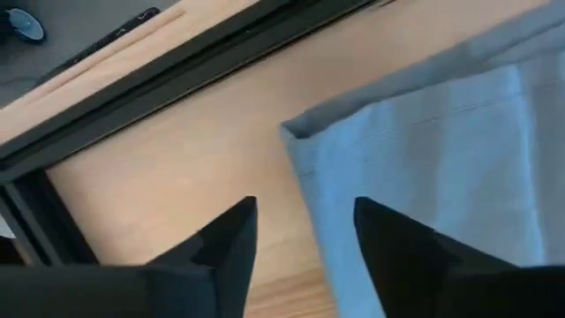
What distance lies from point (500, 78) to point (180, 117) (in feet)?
0.53

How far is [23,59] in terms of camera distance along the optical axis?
3.278 feet

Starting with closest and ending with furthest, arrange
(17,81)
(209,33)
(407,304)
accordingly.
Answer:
(407,304)
(209,33)
(17,81)

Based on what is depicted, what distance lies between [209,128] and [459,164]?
132mm

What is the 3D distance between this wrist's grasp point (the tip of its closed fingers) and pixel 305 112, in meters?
0.06

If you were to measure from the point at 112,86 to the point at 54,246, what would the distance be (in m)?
0.11

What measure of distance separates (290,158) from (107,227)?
0.13 meters

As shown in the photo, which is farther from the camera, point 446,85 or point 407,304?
point 446,85

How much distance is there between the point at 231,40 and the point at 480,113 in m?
0.12

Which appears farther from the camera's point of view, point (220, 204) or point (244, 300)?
point (220, 204)

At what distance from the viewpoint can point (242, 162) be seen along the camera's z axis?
6.42 inches

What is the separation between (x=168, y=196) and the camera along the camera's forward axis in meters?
0.18

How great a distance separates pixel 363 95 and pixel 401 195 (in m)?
0.06

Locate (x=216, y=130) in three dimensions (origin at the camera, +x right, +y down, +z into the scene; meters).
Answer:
(-0.038, -0.018, 0.161)

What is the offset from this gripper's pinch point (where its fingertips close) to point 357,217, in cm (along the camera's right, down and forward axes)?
(1.7, 0.1, -0.4)

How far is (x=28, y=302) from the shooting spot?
0.03 metres

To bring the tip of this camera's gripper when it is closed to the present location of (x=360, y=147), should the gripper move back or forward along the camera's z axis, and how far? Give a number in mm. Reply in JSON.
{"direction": "forward", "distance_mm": 38}

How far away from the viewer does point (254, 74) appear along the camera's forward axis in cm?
15.1

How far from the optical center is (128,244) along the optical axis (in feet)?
0.62

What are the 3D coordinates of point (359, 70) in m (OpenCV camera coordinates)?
(0.037, -0.046, 0.141)

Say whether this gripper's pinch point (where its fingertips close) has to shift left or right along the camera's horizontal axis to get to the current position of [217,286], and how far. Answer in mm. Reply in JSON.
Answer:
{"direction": "left", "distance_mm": 24}

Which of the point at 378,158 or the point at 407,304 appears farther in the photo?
the point at 378,158

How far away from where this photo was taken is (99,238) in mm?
191

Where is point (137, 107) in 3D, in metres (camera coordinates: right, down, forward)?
(-0.080, -0.030, 0.154)

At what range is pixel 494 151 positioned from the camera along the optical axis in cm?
13.7

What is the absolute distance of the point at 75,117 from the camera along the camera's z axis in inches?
6.04

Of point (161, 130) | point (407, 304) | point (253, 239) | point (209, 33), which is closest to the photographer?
point (407, 304)
